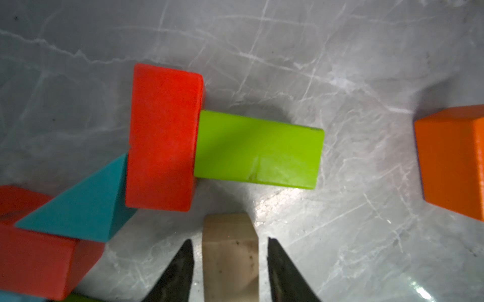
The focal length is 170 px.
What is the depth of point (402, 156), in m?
0.121
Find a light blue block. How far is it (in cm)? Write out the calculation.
Position in the image: (88, 213)
Endpoints: (70, 188), (104, 242)
Apparent size = √((104 − 70)² + (242 − 188)²) = 64 px
True size ≈ 2.7 cm
Depth = focal length × true size / apparent size = 170 × 2.7 / 64 = 7.2 cm
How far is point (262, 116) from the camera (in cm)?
10.7
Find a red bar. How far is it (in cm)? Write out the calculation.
Position in the image: (169, 96)
Endpoints: (129, 135), (196, 140)
Apparent size = √((196 − 129)² + (140 − 135)²) = 67 px
True size ≈ 2.8 cm
Depth = focal length × true size / apparent size = 170 × 2.8 / 67 = 7.1 cm
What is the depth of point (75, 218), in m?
0.076
